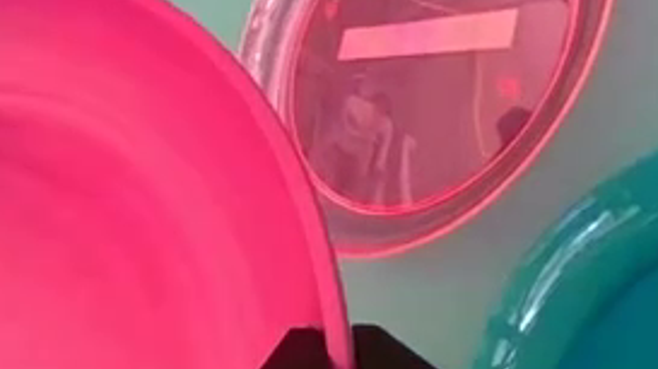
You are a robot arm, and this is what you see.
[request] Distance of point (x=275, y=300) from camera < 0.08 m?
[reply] No.
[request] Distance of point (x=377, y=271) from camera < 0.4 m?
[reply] Yes.
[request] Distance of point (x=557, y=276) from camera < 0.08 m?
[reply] No.
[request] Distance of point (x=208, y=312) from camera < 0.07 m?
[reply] No.
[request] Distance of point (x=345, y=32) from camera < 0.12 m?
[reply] No.
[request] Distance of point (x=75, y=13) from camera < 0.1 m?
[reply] No.
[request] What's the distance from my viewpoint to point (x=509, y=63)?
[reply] 0.236 m.
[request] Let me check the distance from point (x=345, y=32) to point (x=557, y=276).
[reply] 0.133 m.
